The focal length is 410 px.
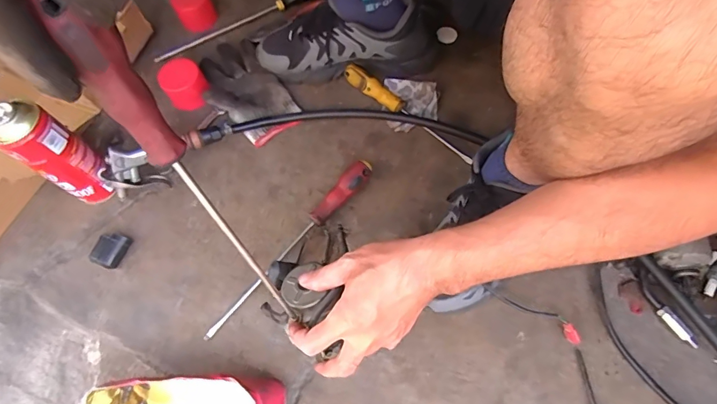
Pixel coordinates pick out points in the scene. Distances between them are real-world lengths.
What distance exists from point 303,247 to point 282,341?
0.123 metres

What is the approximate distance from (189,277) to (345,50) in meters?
0.401

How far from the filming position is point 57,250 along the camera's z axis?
0.592m

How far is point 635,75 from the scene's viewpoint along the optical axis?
0.498 ft

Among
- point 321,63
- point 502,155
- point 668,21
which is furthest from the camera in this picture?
point 321,63

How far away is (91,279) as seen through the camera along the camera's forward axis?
56.6cm

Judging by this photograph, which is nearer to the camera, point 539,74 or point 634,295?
point 539,74

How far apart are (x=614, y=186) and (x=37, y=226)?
72.9 centimetres

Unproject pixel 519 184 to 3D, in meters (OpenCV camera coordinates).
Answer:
(0.168, -0.018, 0.421)

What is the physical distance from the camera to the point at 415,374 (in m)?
0.491

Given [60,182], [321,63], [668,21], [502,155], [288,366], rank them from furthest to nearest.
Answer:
[321,63] > [60,182] > [288,366] > [502,155] > [668,21]

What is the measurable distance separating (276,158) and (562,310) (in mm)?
452

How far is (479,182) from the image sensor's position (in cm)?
47.1

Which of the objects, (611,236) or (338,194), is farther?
(338,194)

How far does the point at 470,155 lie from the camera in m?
0.609

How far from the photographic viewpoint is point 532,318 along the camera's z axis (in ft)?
1.652

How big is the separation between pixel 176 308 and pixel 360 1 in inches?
19.01

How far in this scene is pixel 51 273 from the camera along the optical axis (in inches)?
22.81

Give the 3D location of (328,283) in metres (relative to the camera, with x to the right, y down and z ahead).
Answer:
(-0.027, 0.075, 0.382)

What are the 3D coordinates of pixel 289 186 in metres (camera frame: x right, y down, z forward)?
(-0.100, -0.022, 0.604)

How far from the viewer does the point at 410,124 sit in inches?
24.88

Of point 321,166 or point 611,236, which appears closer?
point 611,236

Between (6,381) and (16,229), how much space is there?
0.209 metres
